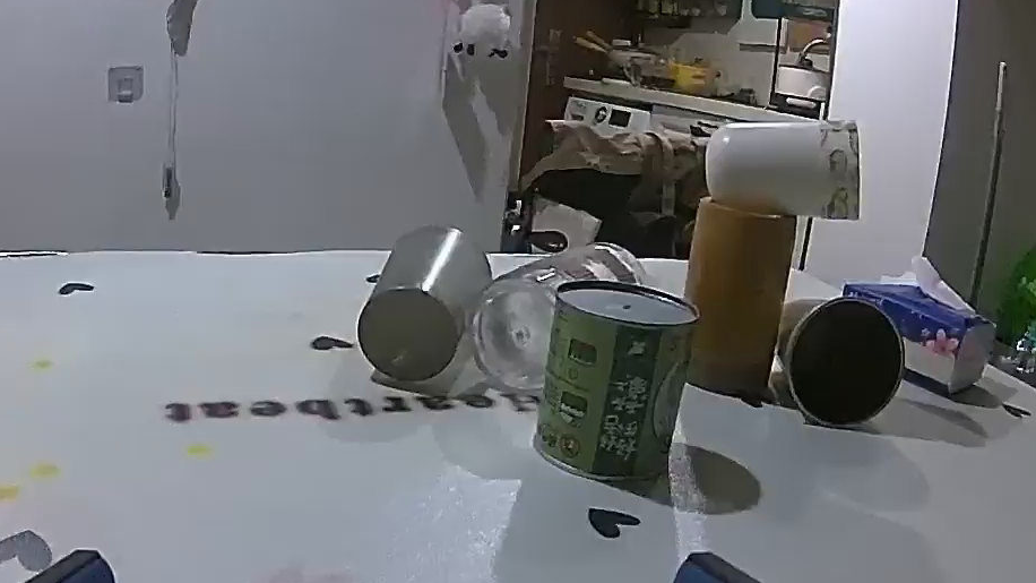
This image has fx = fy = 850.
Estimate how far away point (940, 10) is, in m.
1.474
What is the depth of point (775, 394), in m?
0.508
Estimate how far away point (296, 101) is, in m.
1.257
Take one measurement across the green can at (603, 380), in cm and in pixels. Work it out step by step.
Actual size: about 6.6 cm
Edges: (547, 371), (683, 394)
Size in the image = sqrt((683 - 547)^2 + (394 - 371)^2) = 138 px
